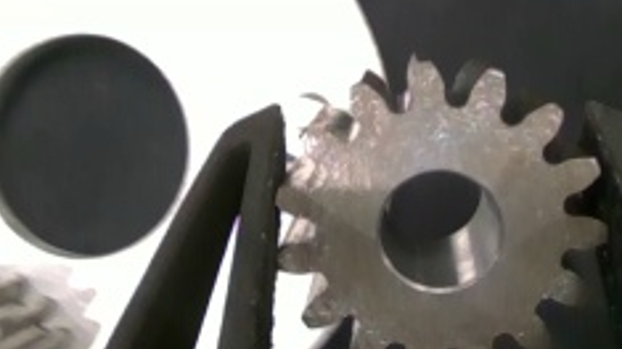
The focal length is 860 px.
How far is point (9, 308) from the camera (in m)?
0.182
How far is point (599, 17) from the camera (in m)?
0.193
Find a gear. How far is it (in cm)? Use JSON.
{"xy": [435, 289], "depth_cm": 10.9}
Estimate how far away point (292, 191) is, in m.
0.108
